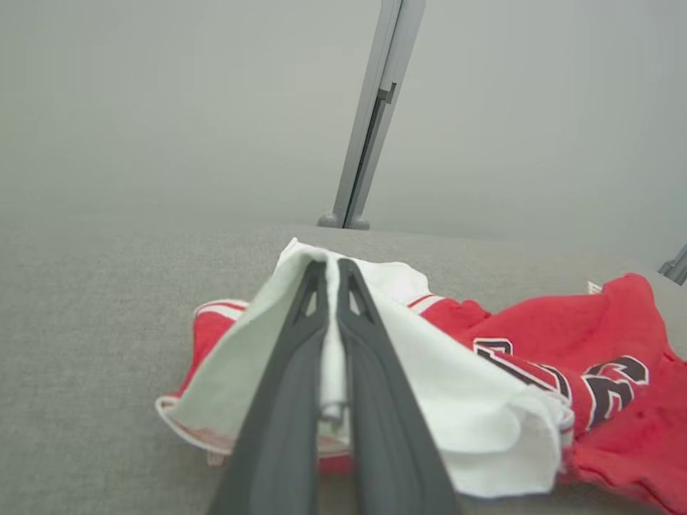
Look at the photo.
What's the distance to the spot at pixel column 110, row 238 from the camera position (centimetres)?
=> roughly 29.6 cm
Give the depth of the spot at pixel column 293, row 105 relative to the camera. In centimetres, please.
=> roughly 56.7 cm
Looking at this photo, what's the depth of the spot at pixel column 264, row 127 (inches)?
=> roughly 22.7 in
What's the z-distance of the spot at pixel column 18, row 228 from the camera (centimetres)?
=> roughly 28.4 cm
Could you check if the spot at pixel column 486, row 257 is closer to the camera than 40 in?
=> yes
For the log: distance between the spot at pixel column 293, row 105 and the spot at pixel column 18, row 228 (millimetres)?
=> roughly 410 mm
